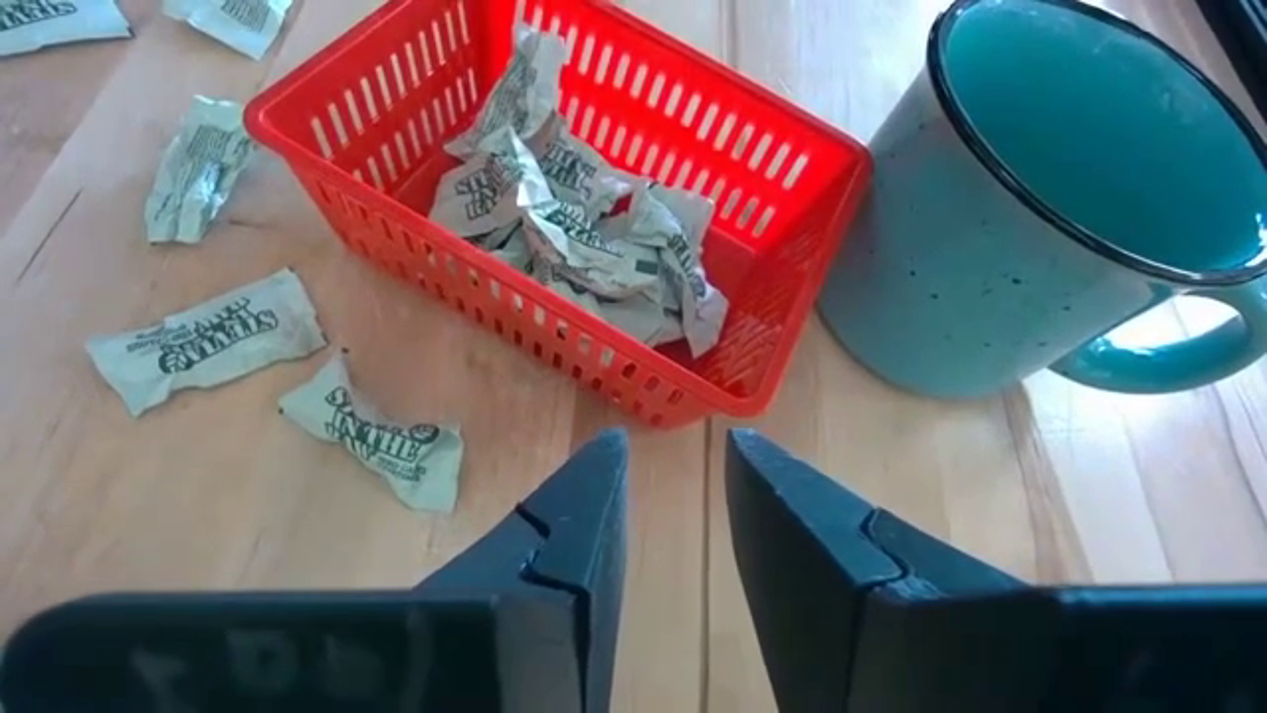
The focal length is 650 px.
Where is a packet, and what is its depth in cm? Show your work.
Pixel: (248, 329)
Edge pixels: (193, 310), (219, 383)
Apparent size = √((219 − 193)² + (383 − 310)²) = 77 px
True size ≈ 2.3 cm
Distance from the camera = focal length × true size ÷ apparent size = 650 × 2.3 ÷ 77 = 19.4 cm
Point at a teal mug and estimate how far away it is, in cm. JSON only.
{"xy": [992, 199], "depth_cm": 16.3}
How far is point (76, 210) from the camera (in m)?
0.20
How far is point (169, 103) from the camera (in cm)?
22.5
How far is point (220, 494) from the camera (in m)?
0.17
